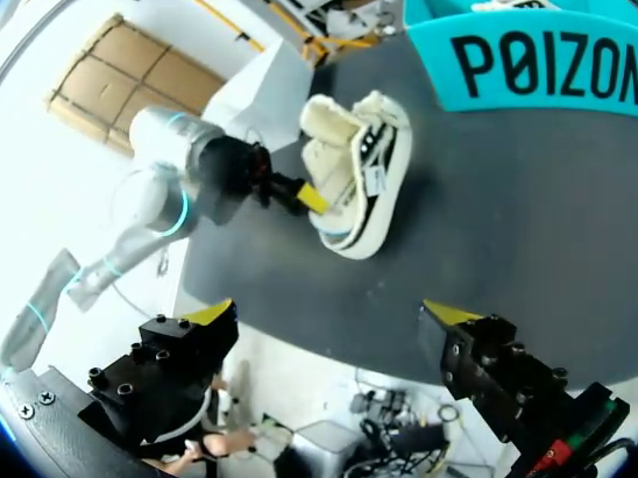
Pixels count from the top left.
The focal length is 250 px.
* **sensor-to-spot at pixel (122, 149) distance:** 1.038 metres
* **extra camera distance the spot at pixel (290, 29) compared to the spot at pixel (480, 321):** 1.620 metres
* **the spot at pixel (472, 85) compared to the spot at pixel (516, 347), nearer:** the spot at pixel (516, 347)
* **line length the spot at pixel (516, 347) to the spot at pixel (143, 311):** 1.676 metres
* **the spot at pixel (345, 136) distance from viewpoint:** 0.305 metres
